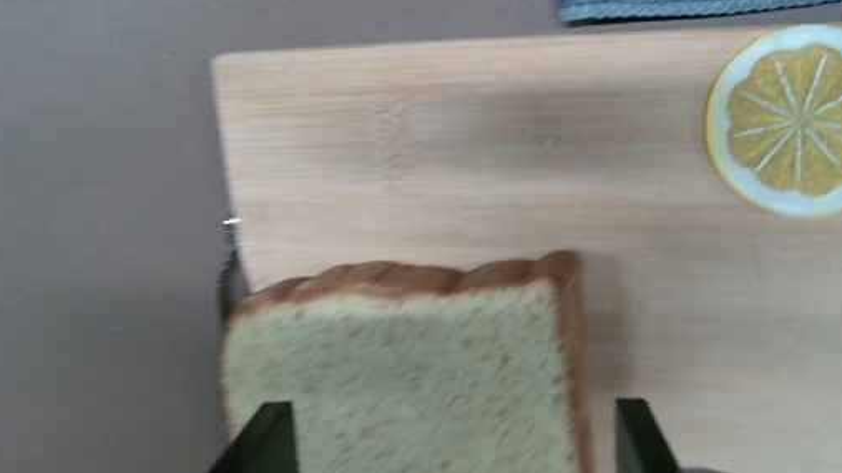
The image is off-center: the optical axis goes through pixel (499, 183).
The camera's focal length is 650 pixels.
the fingertips are the origin. camera axes are x forward, y right, z up. where is the lemon slice, in inches?

(1.2, 4.2, 3.2)

